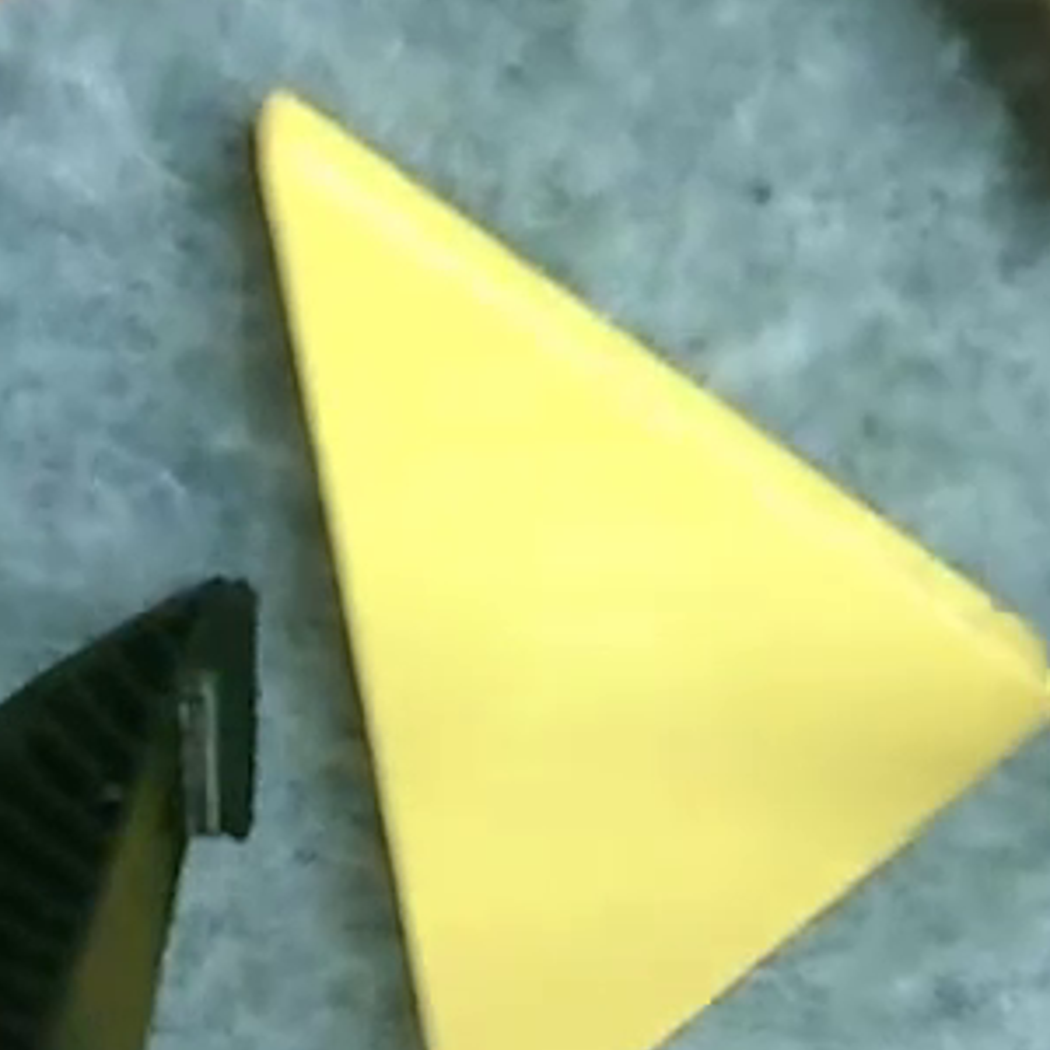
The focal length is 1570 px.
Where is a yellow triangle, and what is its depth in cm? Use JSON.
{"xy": [673, 684], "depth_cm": 11.1}
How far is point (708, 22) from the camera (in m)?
0.097
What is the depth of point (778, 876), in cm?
11.7
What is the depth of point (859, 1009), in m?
0.134
